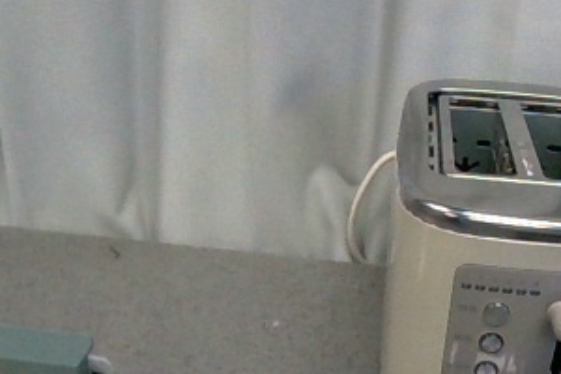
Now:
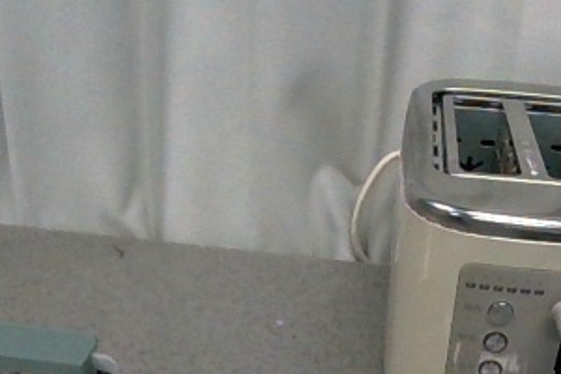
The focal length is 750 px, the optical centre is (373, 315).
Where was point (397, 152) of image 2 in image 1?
[393, 153]
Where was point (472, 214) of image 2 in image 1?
[467, 214]
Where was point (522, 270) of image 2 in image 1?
[518, 270]
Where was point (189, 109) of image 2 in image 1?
[185, 110]
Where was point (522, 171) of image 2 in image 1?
[518, 171]
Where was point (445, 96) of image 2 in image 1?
[441, 96]
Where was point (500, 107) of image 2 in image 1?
[495, 107]
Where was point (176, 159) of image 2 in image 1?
[172, 160]
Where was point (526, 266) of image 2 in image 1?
[521, 266]
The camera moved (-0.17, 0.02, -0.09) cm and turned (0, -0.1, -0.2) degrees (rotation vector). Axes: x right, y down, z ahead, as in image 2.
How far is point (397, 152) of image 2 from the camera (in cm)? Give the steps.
Same point in image 1: (393, 153)
Lens distortion: small
With the camera's turn undone = (393, 153) rotated by (0, 0.1, 0.2) degrees = (395, 153)
Disparity in x = 395 - 397 = -2 px, too small to triangulate
Depth by eye ≈ 62.5 cm
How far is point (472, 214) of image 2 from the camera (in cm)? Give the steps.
Same point in image 1: (467, 214)
Lens distortion: small
With the camera's turn undone = (467, 214) rotated by (0, 0.1, 0.2) degrees = (469, 214)
Disparity in x = 469 - 472 = -3 px, too small to triangulate
Depth by eye ≈ 39.5 cm
